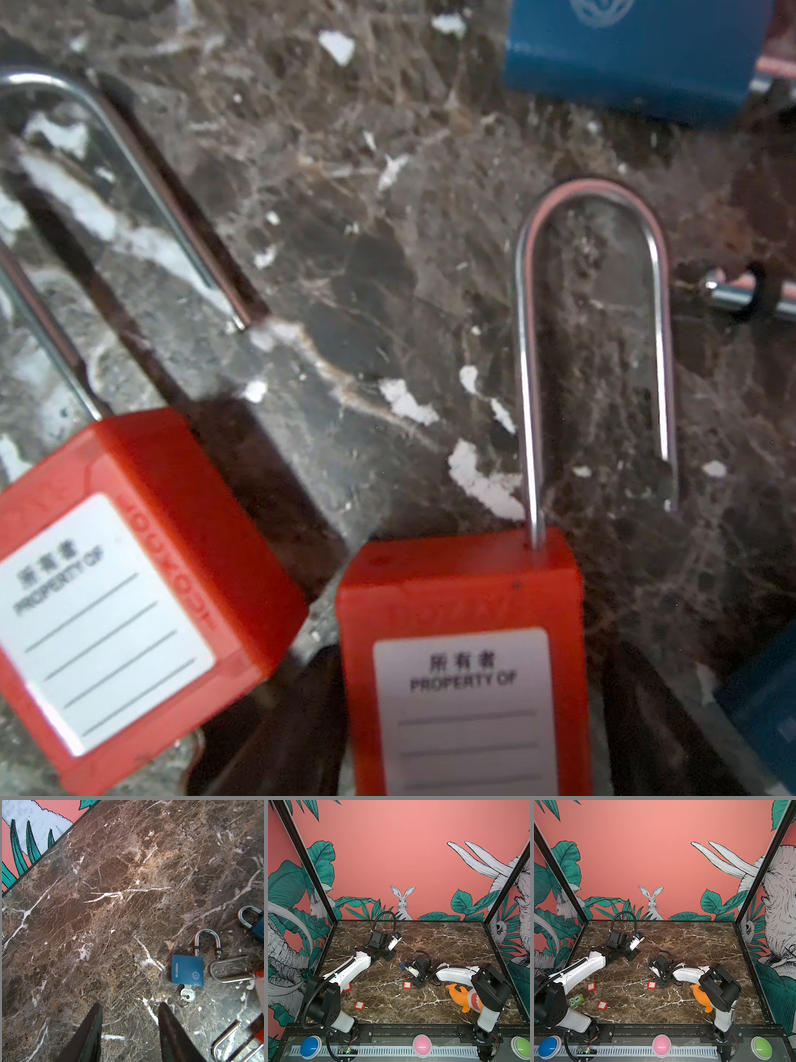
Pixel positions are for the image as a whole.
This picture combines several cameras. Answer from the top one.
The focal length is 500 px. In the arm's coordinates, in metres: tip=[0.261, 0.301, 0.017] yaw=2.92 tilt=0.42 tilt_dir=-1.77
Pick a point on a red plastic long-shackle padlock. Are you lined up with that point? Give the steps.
Red plastic long-shackle padlock: at (462, 588)
Going straight down, the gripper lands at: (466, 670)
Error right in the picture ≈ -0.001 m
Error up in the picture ≈ 0.021 m
Picture right, in the arm's axes = (cos(yaw), sin(yaw)) = (cos(2.92), sin(2.92)) = (-0.976, 0.220)
Picture up, in the arm's axes = (-sin(yaw), cos(yaw)) = (-0.220, -0.976)
Move = error right × picture right + error up × picture up = -0.001 × (-0.976, 0.220) + 0.021 × (-0.220, -0.976) = (-0.004, -0.021) m
New position = tip + move = (0.261, 0.301) + (-0.004, -0.021) = (0.257, 0.280) m
Distance to move = √((-0.004)² + (-0.021)²) = 0.021 m
Lined up (within 0.02 m)? 0.021 ≥ 0.02, so no
